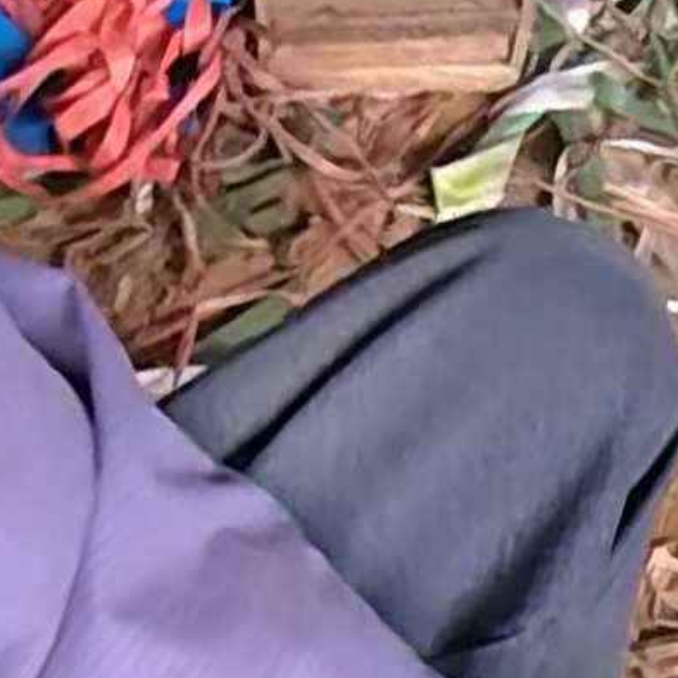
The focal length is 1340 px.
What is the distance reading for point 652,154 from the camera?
3.668ft

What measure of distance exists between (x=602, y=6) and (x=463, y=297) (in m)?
0.910

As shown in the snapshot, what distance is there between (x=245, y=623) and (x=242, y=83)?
2.671 ft

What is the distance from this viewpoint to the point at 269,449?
15.41 inches

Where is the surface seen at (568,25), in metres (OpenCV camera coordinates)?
(0.212, -0.291, 1.214)

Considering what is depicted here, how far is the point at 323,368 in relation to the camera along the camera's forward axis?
0.399 metres

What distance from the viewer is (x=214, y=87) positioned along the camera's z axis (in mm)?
1088

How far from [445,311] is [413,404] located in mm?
29

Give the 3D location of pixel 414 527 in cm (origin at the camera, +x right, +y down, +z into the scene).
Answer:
(2.2, 5.3, 38.9)

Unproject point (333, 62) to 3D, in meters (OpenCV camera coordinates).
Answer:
(-0.004, -0.235, 1.136)

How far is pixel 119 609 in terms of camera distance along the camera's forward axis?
30.1 centimetres

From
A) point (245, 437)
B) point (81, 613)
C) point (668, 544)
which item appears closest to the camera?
point (81, 613)

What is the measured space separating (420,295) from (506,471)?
0.058 m

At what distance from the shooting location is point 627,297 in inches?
15.54

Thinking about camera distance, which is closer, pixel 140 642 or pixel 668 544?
pixel 140 642

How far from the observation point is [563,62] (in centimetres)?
118.3

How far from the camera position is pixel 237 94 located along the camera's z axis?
42.60 inches

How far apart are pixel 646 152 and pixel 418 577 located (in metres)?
0.801

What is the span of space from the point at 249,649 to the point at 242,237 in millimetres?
750

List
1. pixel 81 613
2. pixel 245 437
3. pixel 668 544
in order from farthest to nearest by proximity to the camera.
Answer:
pixel 668 544 > pixel 245 437 > pixel 81 613

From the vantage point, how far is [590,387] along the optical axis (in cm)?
38.3

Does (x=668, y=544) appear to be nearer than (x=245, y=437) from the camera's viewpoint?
No
